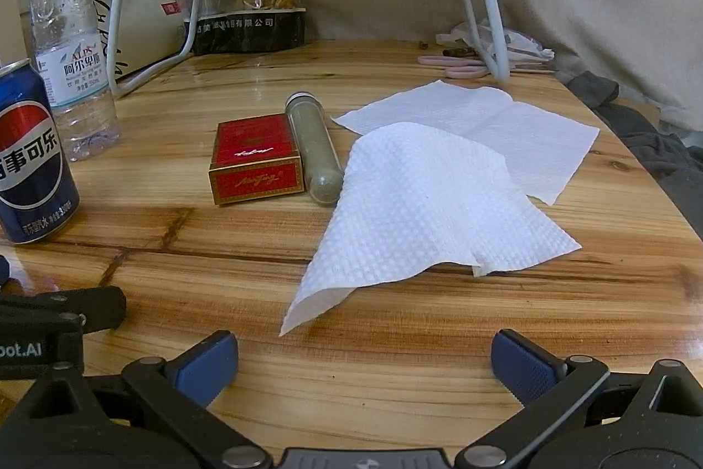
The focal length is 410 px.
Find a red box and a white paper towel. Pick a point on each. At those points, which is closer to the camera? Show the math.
Red box: at (256, 159), depth ≈ 22.8 cm
White paper towel: at (544, 147), depth ≈ 29.9 cm
Depths: 22.8 < 29.9
Answer: red box
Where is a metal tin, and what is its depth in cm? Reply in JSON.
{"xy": [28, 212], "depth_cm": 18.7}
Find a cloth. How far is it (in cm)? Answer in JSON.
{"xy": [695, 176], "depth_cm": 32.4}
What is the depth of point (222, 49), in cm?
58.1
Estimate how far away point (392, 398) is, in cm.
13.7
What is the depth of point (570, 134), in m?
0.322
